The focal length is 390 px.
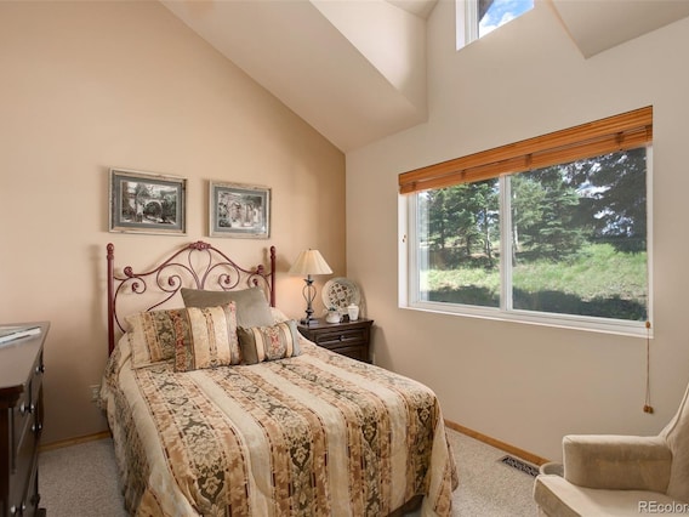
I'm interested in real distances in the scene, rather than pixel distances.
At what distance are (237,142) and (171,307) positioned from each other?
151 cm

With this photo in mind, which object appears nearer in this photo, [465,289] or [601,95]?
[601,95]

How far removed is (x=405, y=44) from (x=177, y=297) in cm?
269

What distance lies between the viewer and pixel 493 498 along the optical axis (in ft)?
6.97

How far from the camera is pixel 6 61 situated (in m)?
2.46

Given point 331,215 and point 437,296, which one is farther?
point 331,215

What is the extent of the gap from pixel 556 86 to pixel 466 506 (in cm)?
244

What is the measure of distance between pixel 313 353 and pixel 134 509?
4.32 feet

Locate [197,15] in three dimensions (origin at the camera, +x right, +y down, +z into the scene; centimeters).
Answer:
(-116, -192, 303)

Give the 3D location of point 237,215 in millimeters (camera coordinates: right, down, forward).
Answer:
(-935, -375, 3351)

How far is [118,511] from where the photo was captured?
6.44 ft

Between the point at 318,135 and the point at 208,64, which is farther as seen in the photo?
the point at 318,135

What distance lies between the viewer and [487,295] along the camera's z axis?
295 cm

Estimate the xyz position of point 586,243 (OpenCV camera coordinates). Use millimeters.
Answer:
(1446, -91, 2398)

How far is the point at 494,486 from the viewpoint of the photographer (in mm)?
2242

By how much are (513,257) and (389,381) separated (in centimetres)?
134

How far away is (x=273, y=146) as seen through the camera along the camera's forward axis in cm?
359

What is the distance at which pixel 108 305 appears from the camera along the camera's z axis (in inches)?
109

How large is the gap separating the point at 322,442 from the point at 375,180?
260 centimetres

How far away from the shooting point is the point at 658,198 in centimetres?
203

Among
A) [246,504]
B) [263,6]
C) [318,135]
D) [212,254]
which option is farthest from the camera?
[318,135]

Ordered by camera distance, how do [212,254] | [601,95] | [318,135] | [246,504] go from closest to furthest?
1. [246,504]
2. [601,95]
3. [212,254]
4. [318,135]

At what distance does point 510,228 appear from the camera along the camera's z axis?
279cm
